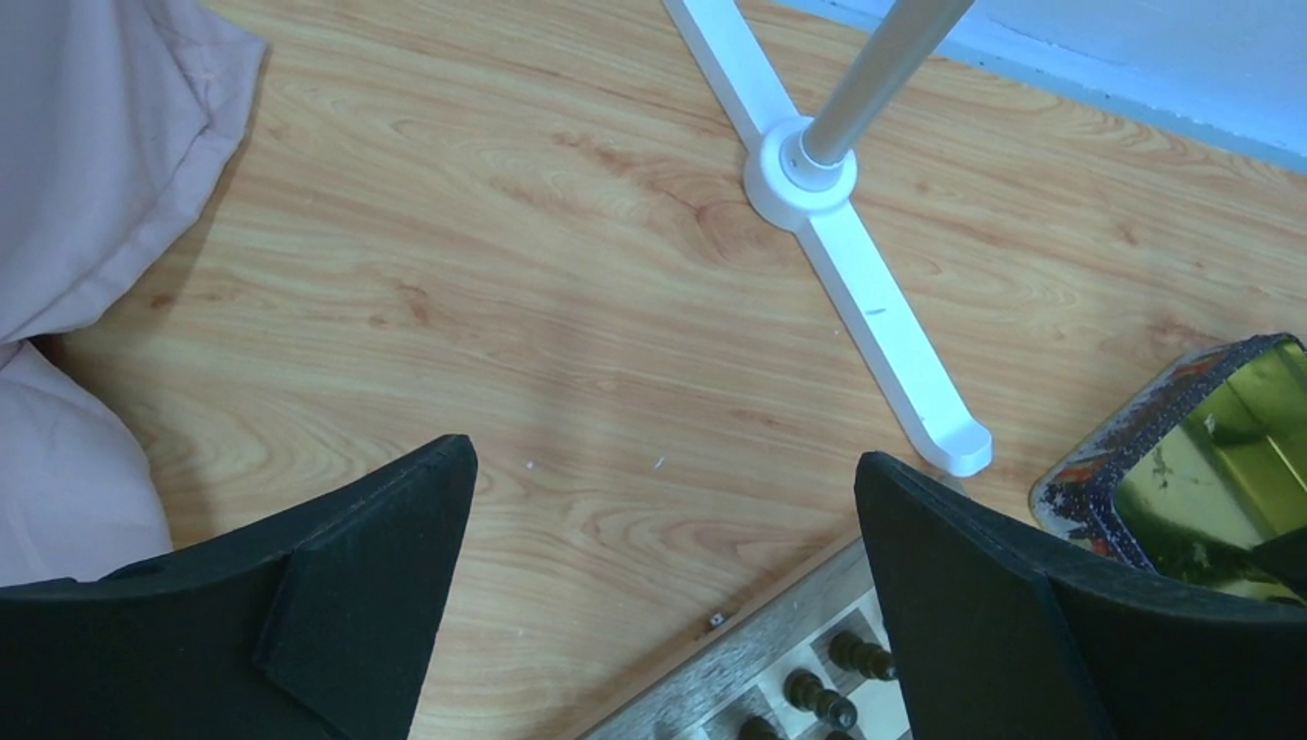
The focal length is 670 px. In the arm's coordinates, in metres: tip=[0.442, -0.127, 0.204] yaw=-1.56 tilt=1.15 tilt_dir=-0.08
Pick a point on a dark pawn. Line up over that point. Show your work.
Dark pawn: at (809, 694)
Spot straight below the gripper: (586, 513)
Gap right in the image ≈ 0.098 m
Gap up in the image ≈ -0.077 m
Image right, in the arm's axes = (cos(yaw), sin(yaw)) = (cos(-1.56), sin(-1.56)) = (0.011, -1.000)
Image up, in the arm's axes = (-sin(yaw), cos(yaw)) = (1.000, 0.011)
Move = gap right * image right + gap up * image up = 0.098 * (0.011, -1.000) + (-0.077) * (1.000, 0.011) = (-0.076, -0.099) m
New position = tip + move = (0.442, -0.127) + (-0.076, -0.099) = (0.366, -0.226) m
Distance to move = sqrt((-0.076)^2 + (-0.099)^2) = 0.125 m
Lined up before moving (within 0.02 m)? 0.125 >= 0.02, so no
